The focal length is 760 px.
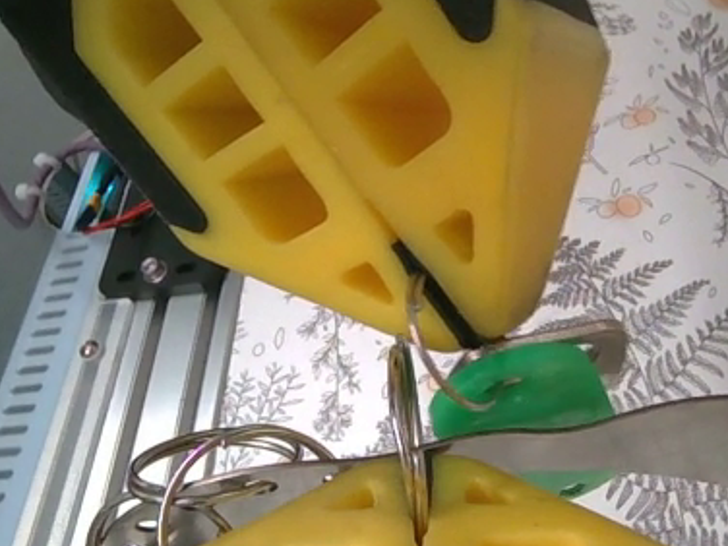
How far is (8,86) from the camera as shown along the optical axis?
57.7 cm

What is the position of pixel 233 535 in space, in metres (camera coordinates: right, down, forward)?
(-0.013, 0.026, 0.077)

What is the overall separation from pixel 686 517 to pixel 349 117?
24.5cm

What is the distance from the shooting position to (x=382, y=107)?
0.081m

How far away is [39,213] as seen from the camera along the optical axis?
47.9cm

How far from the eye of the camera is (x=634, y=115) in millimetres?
376

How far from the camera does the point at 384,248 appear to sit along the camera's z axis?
0.279ft

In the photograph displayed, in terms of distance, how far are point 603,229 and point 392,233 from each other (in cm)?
28.1

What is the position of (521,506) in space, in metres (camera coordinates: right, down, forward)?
(0.016, 0.024, 0.079)

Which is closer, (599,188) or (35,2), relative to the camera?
(35,2)

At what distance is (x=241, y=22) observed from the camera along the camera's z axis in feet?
0.256

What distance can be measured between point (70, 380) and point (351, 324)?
0.148 metres

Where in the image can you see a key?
(531, 395)

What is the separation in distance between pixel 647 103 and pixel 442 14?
1.125ft

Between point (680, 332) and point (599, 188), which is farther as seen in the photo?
point (599, 188)

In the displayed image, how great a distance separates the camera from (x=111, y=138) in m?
0.091

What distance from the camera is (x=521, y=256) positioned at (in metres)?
0.084

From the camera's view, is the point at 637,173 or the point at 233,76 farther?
the point at 637,173
